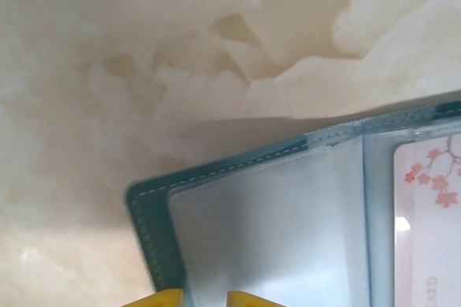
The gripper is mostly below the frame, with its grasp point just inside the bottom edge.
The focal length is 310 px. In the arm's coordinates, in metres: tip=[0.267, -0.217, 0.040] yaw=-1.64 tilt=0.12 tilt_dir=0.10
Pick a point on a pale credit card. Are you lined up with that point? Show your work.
Pale credit card: at (426, 165)
Spot straight below the gripper: (206, 267)
Gap right in the image ≈ 0.066 m
Gap up in the image ≈ 0.041 m
Image right, in the arm's axes = (cos(yaw), sin(yaw)) = (cos(-1.64), sin(-1.64)) = (-0.069, -0.998)
Image up, in the arm's axes = (-sin(yaw), cos(yaw)) = (0.998, -0.069)
Move = gap right · image right + gap up · image up = 0.066 · (-0.069, -0.998) + 0.041 · (0.998, -0.069) = (0.036, -0.069) m
New position = tip + move = (0.267, -0.217) + (0.036, -0.069) = (0.303, -0.286) m
Distance to move = √(0.036² + (-0.069)²) = 0.078 m
Lined up (within 0.02 m)? 0.078 ≥ 0.02, so no
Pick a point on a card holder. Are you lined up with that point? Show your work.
Card holder: at (285, 222)
Spot straight below the gripper: (206, 267)
Gap right in the image ≈ 0.028 m
Gap up in the image ≈ 0.017 m
Image right, in the arm's axes = (cos(yaw), sin(yaw)) = (cos(-1.64), sin(-1.64)) = (-0.069, -0.998)
Image up, in the arm's axes = (-sin(yaw), cos(yaw)) = (0.998, -0.069)
Move = gap right · image right + gap up · image up = 0.028 · (-0.069, -0.998) + 0.017 · (0.998, -0.069) = (0.015, -0.029) m
New position = tip + move = (0.267, -0.217) + (0.015, -0.029) = (0.282, -0.246) m
Distance to move = √(0.015² + (-0.029)²) = 0.033 m
Lined up (within 0.02 m)? 0.033 ≥ 0.02, so no
